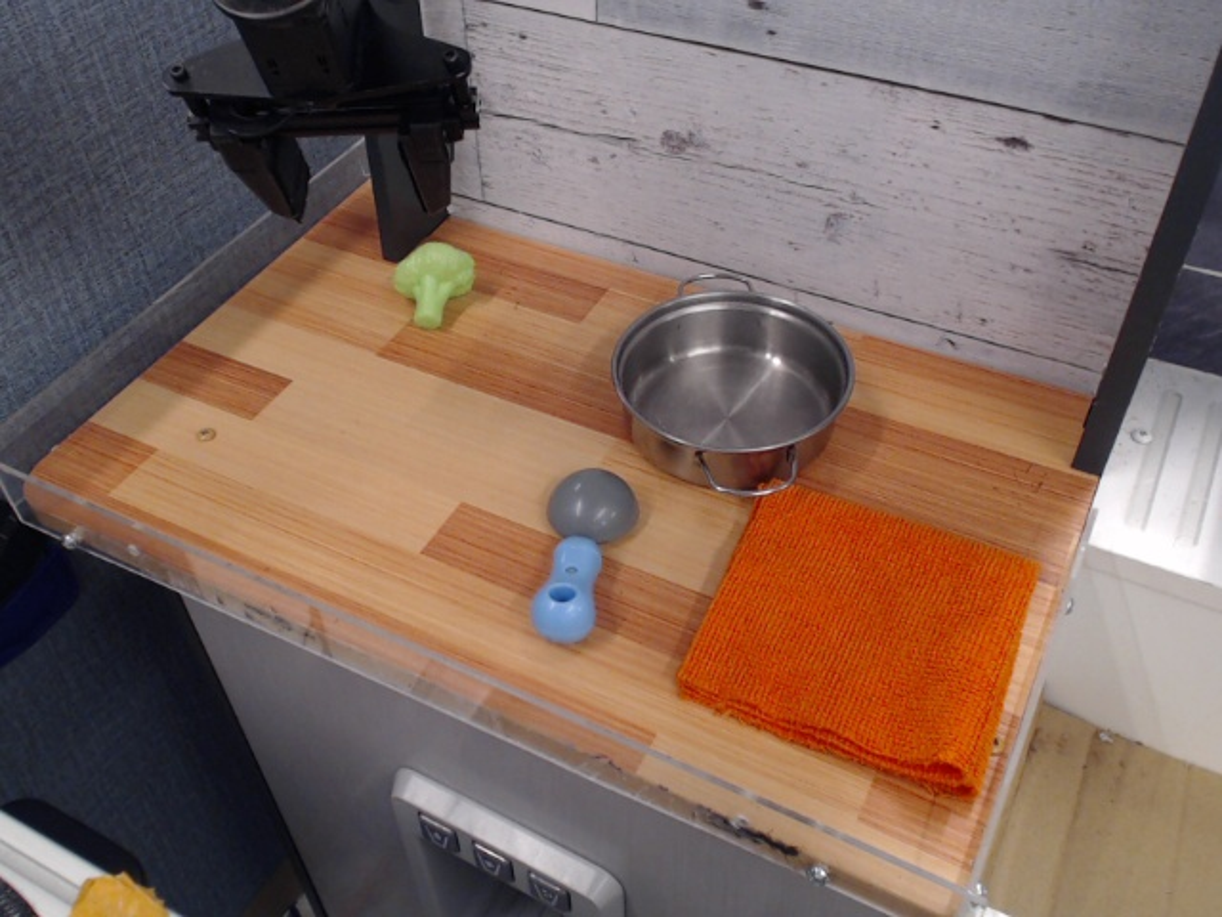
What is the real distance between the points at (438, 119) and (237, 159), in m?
0.074
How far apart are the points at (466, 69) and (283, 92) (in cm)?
6.0
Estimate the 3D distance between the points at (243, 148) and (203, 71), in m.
0.027
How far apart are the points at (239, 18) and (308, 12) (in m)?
0.020
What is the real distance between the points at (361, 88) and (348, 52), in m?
0.012
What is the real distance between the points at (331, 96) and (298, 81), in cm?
1.1
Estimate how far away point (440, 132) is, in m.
0.392
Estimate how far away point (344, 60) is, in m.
0.367
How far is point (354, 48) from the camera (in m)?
0.378
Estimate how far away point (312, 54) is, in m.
0.360
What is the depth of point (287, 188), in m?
0.428
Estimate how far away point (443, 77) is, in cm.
37.8
